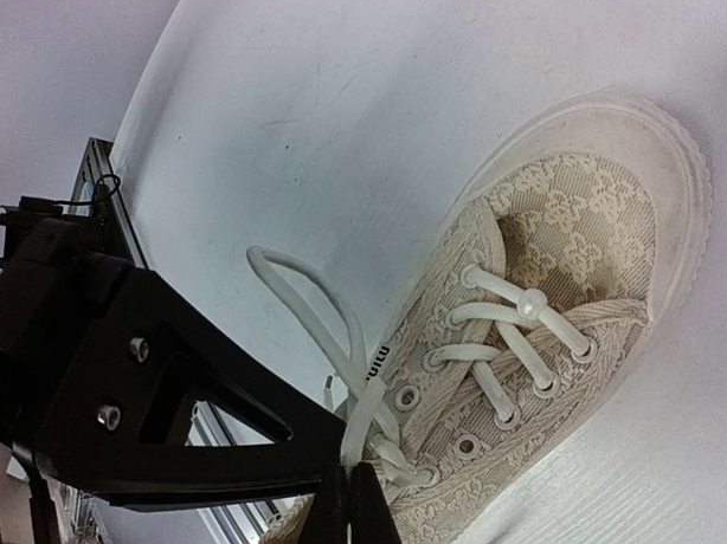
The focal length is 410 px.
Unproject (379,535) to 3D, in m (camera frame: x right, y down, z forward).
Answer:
(0.003, 0.048, 0.063)

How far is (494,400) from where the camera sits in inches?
4.65

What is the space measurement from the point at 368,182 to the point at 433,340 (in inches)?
4.68

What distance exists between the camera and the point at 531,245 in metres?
0.140

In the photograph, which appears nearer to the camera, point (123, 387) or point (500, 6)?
point (123, 387)

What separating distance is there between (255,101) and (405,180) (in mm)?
164

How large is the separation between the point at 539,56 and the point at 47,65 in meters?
0.585

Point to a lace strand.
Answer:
(372, 413)

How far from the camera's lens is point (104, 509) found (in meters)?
0.503

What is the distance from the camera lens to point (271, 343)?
0.887 ft

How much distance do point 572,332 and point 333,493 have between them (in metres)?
0.081

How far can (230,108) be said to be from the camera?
1.049 feet

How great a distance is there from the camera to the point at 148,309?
4.08 inches

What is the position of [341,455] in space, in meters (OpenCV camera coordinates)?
(-0.006, 0.050, 0.103)

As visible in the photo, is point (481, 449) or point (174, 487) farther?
point (481, 449)

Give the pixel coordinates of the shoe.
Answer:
(549, 295)

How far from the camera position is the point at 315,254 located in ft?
0.813

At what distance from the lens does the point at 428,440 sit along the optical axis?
0.123 m

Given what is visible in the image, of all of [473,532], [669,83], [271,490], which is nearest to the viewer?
[271,490]
